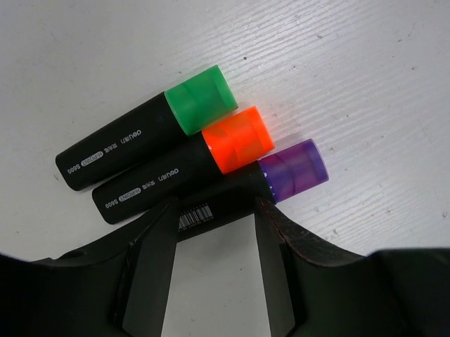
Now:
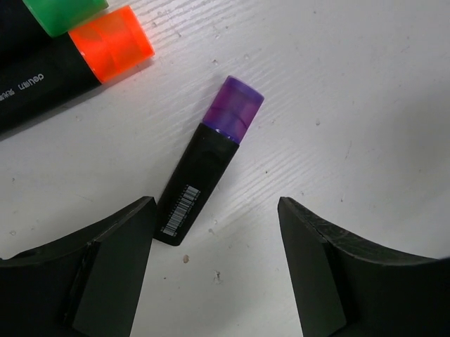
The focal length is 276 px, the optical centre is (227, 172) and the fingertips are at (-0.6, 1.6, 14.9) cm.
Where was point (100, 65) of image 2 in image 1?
[224, 157]
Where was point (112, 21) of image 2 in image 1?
[238, 120]
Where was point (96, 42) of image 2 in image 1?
[223, 138]
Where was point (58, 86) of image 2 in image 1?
[188, 177]
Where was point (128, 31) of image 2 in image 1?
[251, 127]
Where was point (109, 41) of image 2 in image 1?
[233, 137]
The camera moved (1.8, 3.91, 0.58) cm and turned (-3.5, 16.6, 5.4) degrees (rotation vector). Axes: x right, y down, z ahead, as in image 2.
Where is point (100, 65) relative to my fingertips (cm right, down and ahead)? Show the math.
Match in image 1: (224, 157)
Lens distortion: small
Without the rotation = (224, 157) rotated by (3.5, -16.6, -5.4) degrees = (139, 143)
Disparity in y = 143 - 65 = 78 px
Pixels from centre = 143 - 172 = -29 px
Depth = (focal length * move down - pixels from centre * move ahead) / disparity = (276 * 3.91 - (-29) * 0.58) / 78 = (1079.16 - (-16.82)) / 78 = 1095.98 / 78 = 14.1 cm
Right of the camera = (x - centre x) * depth / focal length = (100 - 227) * 14.1 / 276 = -6.5 cm
Down from the camera = (y - centre y) * depth / focal length = (65 - 172) * 14.1 / 276 = -5.5 cm
From the fingertips = (right, down, depth) - fingertips = (-6.5, -5.5, 14.1) - (-0.6, 1.6, 14.9) = (-5.9, -7.1, -0.8) cm
Between the fingers? no
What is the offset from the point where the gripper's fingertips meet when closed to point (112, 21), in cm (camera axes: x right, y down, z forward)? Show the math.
Match in image 1: (238, 120)
Lens distortion: small
Without the rotation = (238, 120) rotated by (3.5, -16.6, -5.4) degrees = (150, 103)
Disparity in y = 103 - 21 = 82 px
Pixels from centre = 103 - 172 = -69 px
Depth = (focal length * move down - pixels from centre * move ahead) / disparity = (276 * 3.91 - (-69) * 0.58) / 82 = (1079.16 - (-40.02)) / 82 = 1119.18 / 82 = 13.6 cm
Right of the camera = (x - centre x) * depth / focal length = (112 - 227) * 13.6 / 276 = -5.7 cm
Down from the camera = (y - centre y) * depth / focal length = (21 - 172) * 13.6 / 276 = -7.4 cm
From the fingertips = (right, down, depth) - fingertips = (-5.7, -7.4, 13.6) - (-0.6, 1.6, 14.9) = (-5.1, -9.0, -1.3) cm
Between the fingers? no
